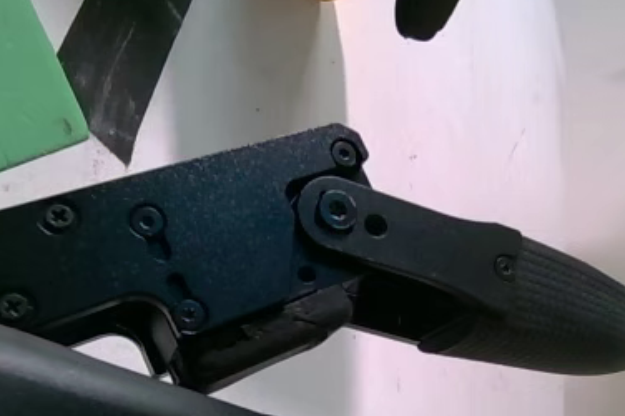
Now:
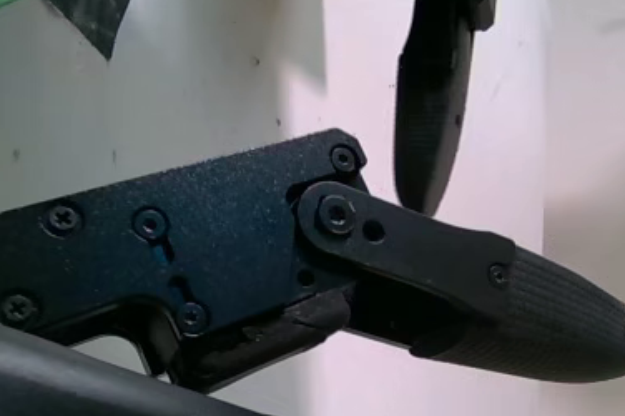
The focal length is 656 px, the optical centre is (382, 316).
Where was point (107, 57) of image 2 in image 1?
[126, 162]
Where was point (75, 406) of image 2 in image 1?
on the gripper
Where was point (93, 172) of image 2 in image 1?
hidden
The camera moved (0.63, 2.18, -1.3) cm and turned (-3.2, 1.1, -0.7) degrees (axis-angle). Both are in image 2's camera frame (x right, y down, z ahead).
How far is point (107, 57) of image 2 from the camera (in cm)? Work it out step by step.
In image 1: (126, 162)
Lens distortion: small
Corrected for the turn = (126, 162) rotated by (3.2, -1.1, 0.7) degrees = (110, 118)
Shift in y = 118 - 57 = 61 px
Pixels from centre = 118 - 316 = -198 px
Depth = (focal length * move down - pixels from centre * move ahead) / shift = (656 * 2.18 - (-198) * (-1.3)) / 61 = (1430.08 - 257.4) / 61 = 1172.68 / 61 = 19.2 cm
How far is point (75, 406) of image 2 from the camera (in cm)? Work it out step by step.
In image 1: it moves with the camera, so can't triangulate
Depth by eye ~ 5.7 cm
